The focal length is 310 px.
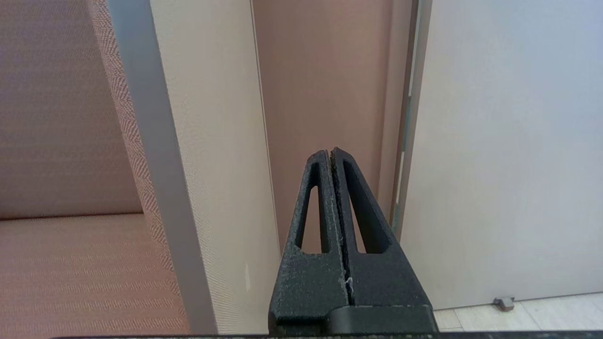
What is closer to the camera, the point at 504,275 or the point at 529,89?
the point at 529,89

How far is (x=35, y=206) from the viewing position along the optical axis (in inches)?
22.92

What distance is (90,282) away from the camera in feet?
1.564

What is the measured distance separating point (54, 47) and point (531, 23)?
2.438 ft

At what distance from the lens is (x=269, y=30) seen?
53.2cm

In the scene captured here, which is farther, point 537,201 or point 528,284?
point 528,284

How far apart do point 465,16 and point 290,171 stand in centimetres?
42.0

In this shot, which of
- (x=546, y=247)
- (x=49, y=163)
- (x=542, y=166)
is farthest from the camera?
(x=546, y=247)

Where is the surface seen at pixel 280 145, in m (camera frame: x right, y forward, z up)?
(-0.044, 0.635, 0.058)

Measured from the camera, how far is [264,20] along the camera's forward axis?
1.716ft

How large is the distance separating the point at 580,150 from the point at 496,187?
174 mm

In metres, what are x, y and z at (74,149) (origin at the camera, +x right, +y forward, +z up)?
(-0.384, 0.517, 0.042)

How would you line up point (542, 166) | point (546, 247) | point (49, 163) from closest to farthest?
point (49, 163), point (542, 166), point (546, 247)

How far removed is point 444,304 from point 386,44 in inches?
27.87

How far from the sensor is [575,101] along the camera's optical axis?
0.580 meters

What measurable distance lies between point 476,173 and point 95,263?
741 mm

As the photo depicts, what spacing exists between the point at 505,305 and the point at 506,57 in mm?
661

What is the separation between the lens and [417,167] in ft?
2.087

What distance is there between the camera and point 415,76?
1.821 feet

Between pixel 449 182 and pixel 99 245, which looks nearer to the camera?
pixel 99 245

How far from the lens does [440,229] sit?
719 mm

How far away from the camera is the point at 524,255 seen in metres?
0.773

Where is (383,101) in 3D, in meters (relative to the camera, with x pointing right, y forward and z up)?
(0.160, 0.604, 0.143)
